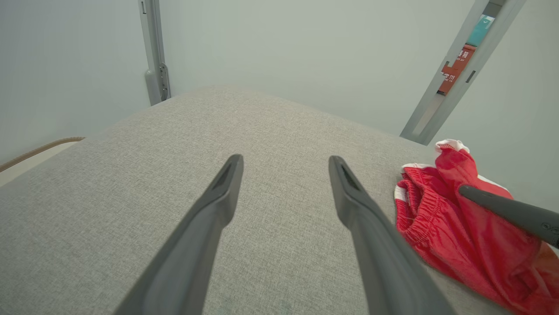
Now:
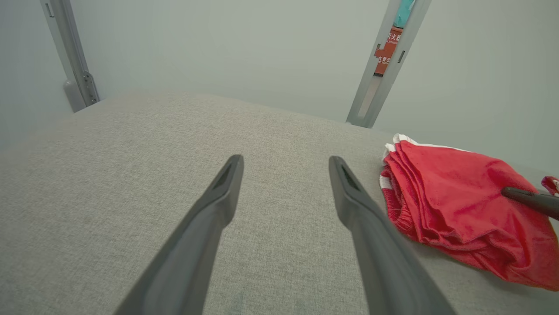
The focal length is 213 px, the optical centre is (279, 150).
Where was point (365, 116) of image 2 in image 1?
[421, 133]
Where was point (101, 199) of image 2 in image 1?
[199, 178]
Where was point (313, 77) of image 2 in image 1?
[372, 88]
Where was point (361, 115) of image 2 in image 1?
[416, 132]
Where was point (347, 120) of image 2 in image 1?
[401, 135]
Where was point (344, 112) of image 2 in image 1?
[400, 127]
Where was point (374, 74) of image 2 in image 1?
[438, 92]
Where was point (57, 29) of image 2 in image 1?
[146, 24]
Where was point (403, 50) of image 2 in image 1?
[474, 70]
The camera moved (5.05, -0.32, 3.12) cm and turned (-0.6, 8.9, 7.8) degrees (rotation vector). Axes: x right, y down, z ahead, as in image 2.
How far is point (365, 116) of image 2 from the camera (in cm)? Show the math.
In image 1: (421, 133)
Lens distortion: small
Without the rotation = (421, 133) rotated by (0.6, -8.9, -7.8) degrees = (374, 117)
Shift in x = 374 - 365 = 9 px, too small to triangulate
Depth: about 73.3 cm
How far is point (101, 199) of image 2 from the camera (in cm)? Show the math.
In image 1: (199, 178)
Lens distortion: too large to triangulate
Depth: about 20.9 cm
